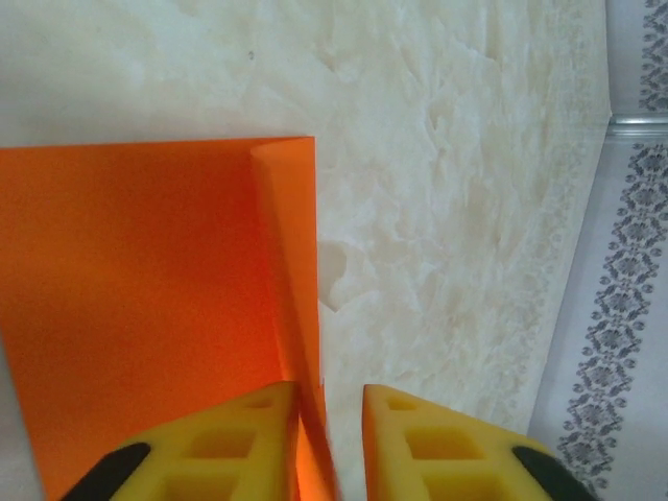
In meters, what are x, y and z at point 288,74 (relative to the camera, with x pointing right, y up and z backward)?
(-0.012, 0.058, -0.132)

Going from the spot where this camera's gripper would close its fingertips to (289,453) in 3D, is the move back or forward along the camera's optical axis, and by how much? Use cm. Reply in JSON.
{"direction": "back", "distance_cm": 2.0}

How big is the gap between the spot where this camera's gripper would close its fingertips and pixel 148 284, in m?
0.054

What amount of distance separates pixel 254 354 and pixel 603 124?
0.713 meters

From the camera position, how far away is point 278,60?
0.420ft

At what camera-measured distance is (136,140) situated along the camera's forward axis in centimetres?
9.9

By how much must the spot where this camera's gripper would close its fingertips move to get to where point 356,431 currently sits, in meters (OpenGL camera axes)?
(0.014, -0.056, -0.115)

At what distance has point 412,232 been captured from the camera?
0.216 m

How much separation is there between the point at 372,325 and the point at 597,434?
0.604 m

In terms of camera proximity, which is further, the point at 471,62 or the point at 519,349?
the point at 519,349

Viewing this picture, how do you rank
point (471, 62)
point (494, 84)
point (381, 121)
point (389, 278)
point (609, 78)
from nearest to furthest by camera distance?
point (381, 121) → point (389, 278) → point (471, 62) → point (494, 84) → point (609, 78)

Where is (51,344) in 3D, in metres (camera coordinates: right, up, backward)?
(-0.062, -0.020, -0.091)

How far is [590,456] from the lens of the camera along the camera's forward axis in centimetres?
60.3

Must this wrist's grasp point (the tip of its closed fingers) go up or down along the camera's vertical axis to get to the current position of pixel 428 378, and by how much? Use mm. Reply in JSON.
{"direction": "down", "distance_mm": 47}

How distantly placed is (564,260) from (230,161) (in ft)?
1.939

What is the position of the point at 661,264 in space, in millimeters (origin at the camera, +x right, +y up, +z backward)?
(515, -16, -625)

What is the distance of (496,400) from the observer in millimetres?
423

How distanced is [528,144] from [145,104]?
0.333 meters

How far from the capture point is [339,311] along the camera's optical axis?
0.178m

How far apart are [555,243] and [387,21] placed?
0.443 metres

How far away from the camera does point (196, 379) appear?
0.120 metres

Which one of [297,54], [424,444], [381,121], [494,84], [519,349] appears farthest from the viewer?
[519,349]

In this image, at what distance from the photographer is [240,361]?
0.425 ft

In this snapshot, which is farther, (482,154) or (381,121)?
(482,154)

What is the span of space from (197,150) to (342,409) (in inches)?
5.47

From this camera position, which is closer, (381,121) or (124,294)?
(124,294)

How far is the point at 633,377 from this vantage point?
1.979ft
